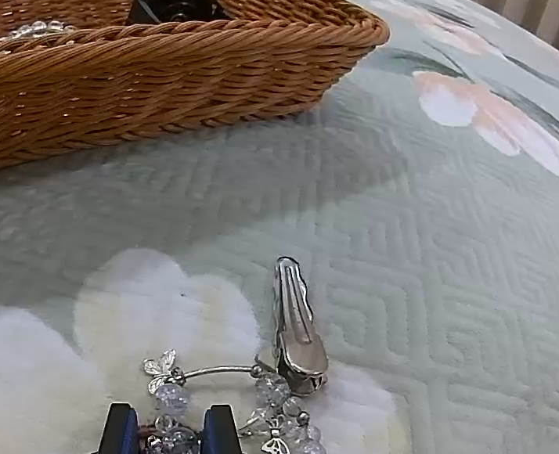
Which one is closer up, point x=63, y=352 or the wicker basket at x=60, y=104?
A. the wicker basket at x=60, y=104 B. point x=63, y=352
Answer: B
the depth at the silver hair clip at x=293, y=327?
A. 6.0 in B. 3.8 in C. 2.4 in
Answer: A
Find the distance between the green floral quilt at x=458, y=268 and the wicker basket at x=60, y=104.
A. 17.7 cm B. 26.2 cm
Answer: A
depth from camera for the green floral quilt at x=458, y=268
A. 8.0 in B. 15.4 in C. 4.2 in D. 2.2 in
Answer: A
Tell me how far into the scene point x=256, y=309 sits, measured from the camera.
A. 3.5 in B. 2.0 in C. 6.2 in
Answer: C
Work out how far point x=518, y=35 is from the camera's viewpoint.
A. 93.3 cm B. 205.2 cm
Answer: A
